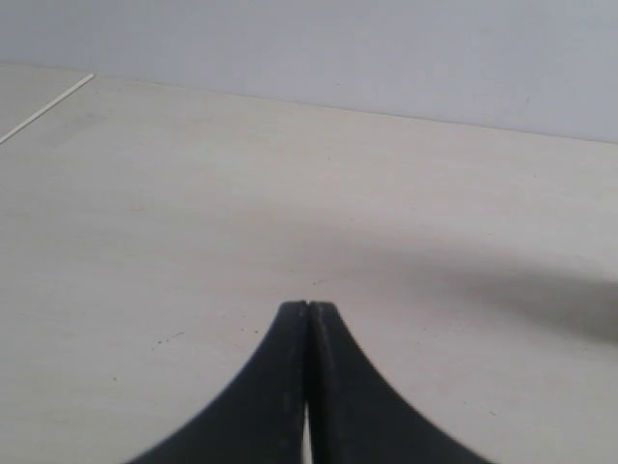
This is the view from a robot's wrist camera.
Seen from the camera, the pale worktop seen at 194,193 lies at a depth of 45.0 centimetres.
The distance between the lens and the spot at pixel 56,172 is 45.6 centimetres.
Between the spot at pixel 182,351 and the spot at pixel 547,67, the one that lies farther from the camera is the spot at pixel 547,67.
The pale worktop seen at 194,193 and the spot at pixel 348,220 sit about 14.7 centimetres from each other.
